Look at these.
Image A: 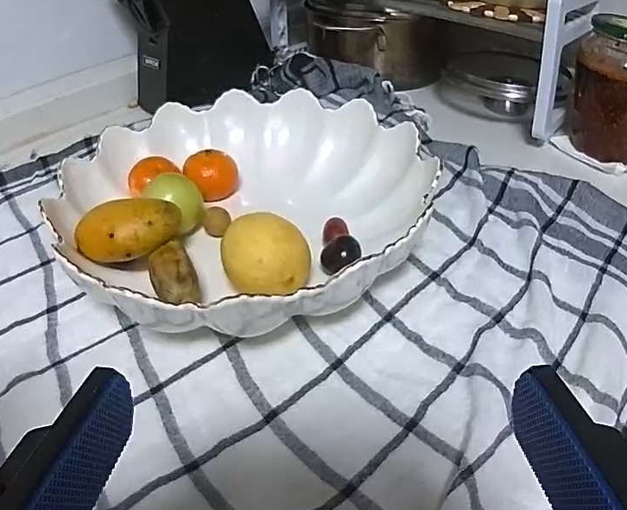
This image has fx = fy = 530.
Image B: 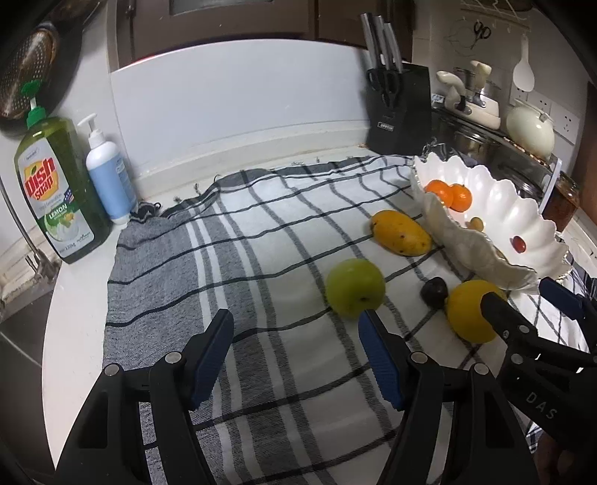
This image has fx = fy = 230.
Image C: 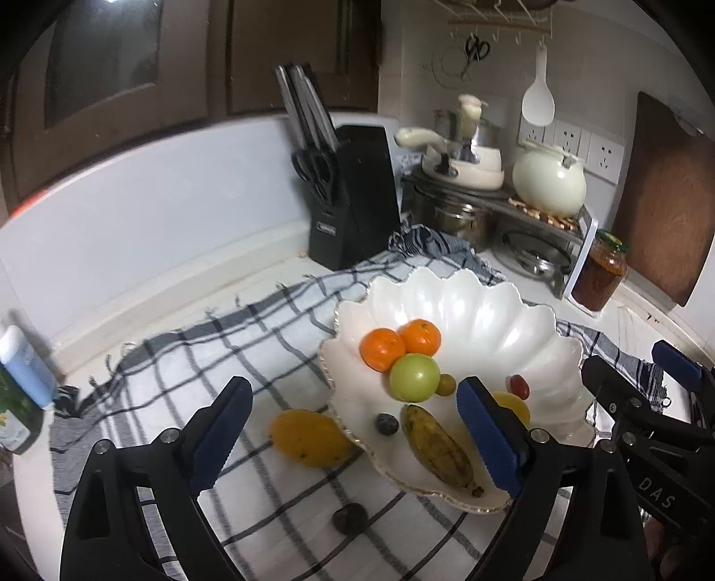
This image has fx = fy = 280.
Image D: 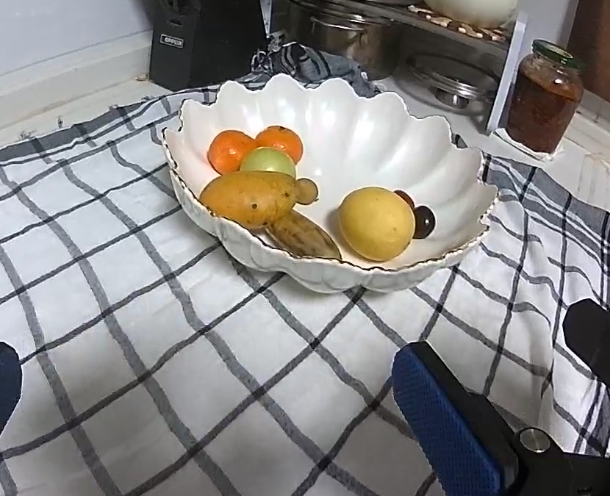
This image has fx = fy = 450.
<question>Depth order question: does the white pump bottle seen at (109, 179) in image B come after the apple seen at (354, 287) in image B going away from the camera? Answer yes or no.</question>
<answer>Yes.</answer>
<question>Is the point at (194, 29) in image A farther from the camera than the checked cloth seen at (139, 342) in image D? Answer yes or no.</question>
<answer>Yes.</answer>
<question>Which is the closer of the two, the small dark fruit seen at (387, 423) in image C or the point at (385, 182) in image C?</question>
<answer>The small dark fruit seen at (387, 423) in image C.</answer>
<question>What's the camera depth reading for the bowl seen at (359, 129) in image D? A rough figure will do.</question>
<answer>Around 48 cm.</answer>
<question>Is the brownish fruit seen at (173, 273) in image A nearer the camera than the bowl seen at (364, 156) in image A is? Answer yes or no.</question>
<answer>Yes.</answer>
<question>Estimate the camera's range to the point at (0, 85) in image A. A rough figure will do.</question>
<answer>Around 55 cm.</answer>
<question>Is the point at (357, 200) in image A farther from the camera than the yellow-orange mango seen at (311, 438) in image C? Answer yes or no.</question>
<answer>Yes.</answer>
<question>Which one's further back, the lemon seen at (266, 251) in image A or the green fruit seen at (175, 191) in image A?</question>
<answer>The green fruit.</answer>
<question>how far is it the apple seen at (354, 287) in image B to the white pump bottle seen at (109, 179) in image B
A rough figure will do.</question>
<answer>Around 35 cm.</answer>
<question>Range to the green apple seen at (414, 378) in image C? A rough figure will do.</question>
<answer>Around 24 cm.</answer>
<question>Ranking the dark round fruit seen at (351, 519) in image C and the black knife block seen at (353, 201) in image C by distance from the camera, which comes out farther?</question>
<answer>The black knife block.</answer>
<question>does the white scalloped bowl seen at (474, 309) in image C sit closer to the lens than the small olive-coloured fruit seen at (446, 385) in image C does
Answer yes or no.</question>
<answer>No.</answer>
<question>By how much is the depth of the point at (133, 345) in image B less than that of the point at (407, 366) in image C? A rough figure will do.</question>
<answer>8 cm.</answer>
